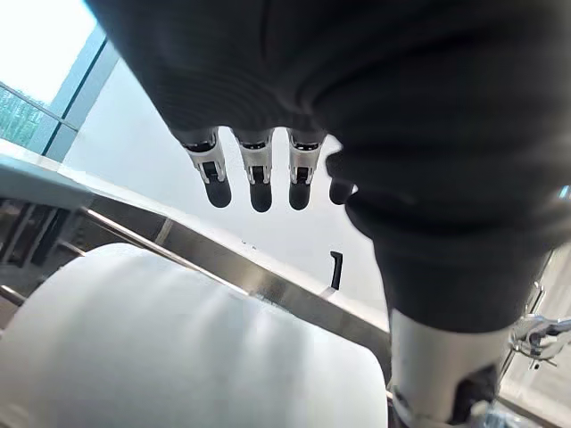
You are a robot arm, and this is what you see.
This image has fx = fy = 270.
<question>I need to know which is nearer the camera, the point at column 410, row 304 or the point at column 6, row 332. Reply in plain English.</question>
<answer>Of the point at column 410, row 304 and the point at column 6, row 332, nearest the camera position is the point at column 410, row 304.</answer>
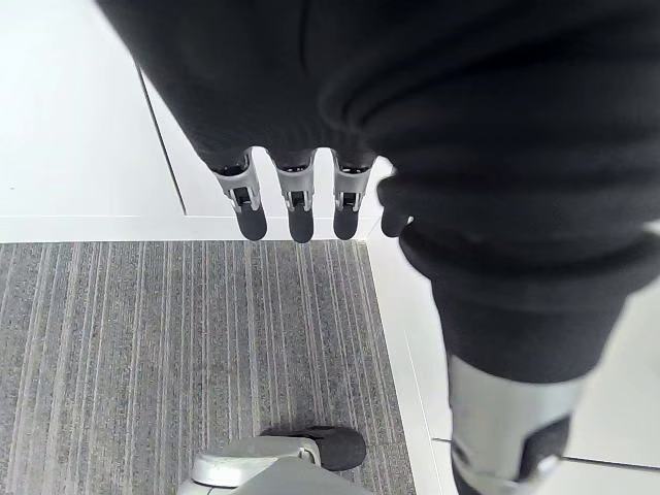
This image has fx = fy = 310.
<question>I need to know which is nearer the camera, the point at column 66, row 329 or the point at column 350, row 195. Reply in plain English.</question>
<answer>Of the point at column 66, row 329 and the point at column 350, row 195, nearest the camera position is the point at column 350, row 195.</answer>
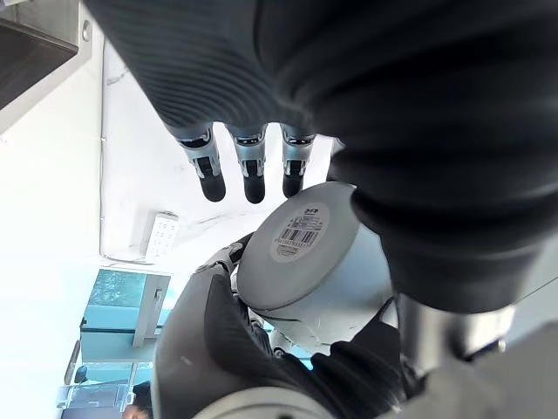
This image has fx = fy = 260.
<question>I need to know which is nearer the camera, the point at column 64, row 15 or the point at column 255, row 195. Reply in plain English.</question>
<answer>Of the point at column 64, row 15 and the point at column 255, row 195, nearest the camera position is the point at column 255, row 195.</answer>
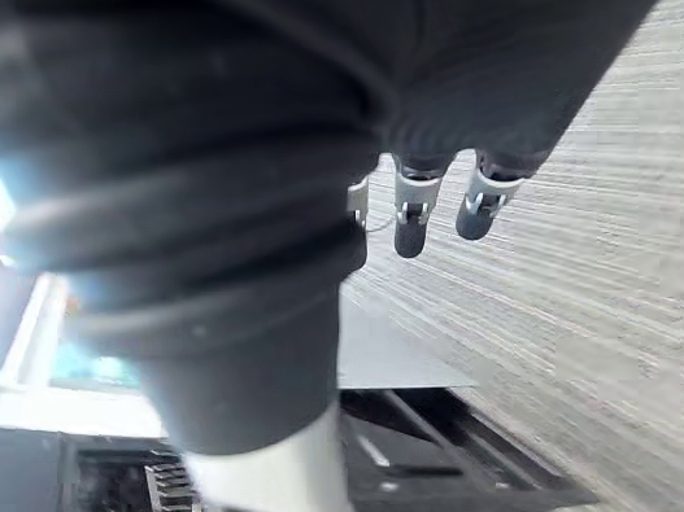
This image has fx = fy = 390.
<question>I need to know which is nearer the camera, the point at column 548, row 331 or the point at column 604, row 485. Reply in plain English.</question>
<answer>Of the point at column 548, row 331 and the point at column 604, row 485, nearest the camera position is the point at column 604, row 485.</answer>
